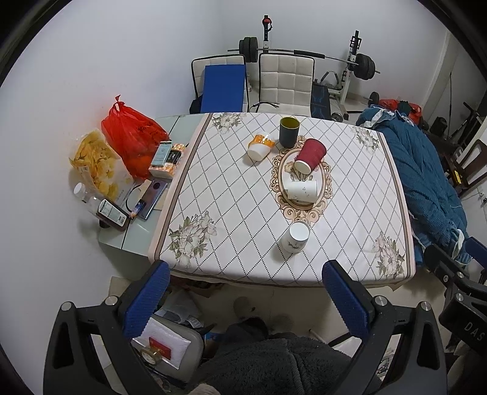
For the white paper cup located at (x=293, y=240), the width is 5.9 centimetres.
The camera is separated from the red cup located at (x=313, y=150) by 57.5 centimetres.
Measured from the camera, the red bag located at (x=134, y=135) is 57.2 centimetres away.
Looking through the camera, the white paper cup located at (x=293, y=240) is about 44.1 centimetres away.
